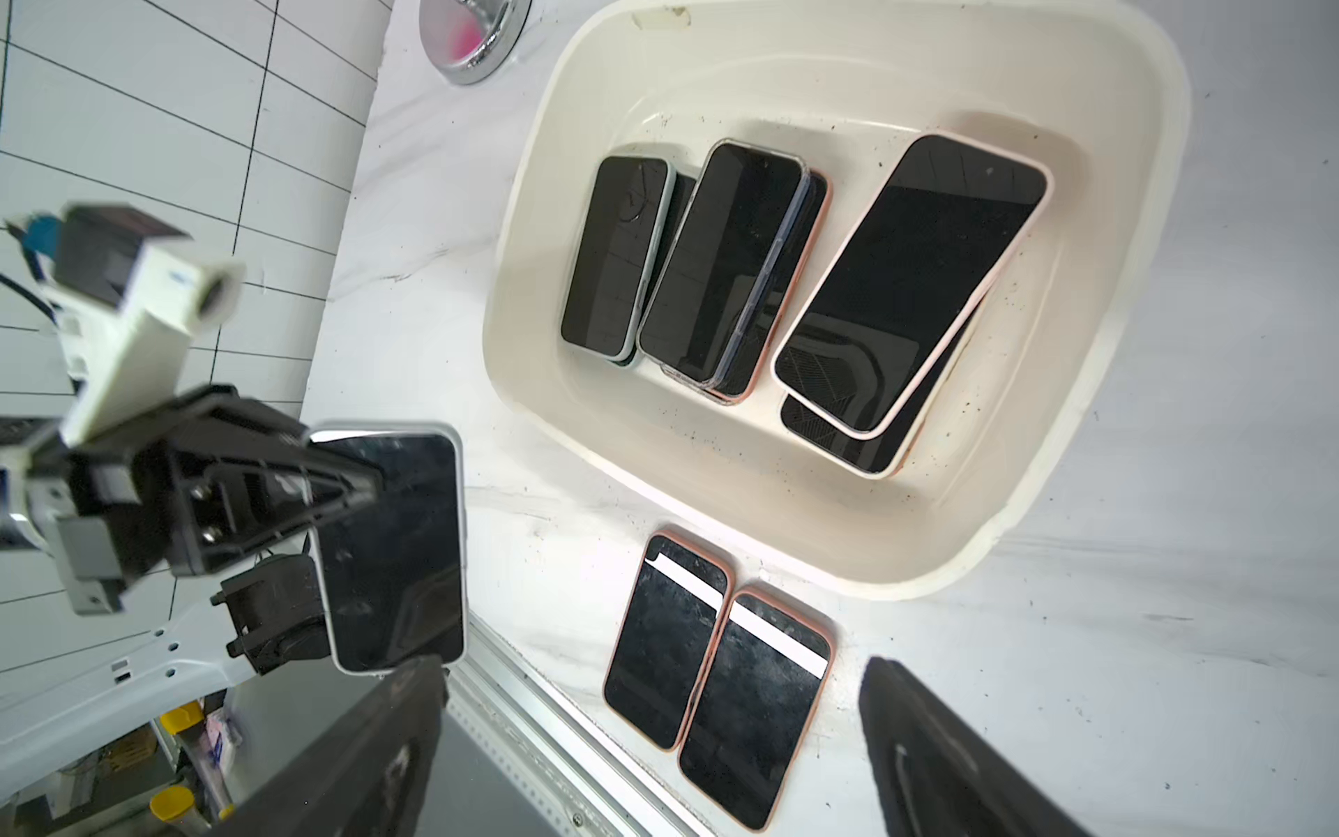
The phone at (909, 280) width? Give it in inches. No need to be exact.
3
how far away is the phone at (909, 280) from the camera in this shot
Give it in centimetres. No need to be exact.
26
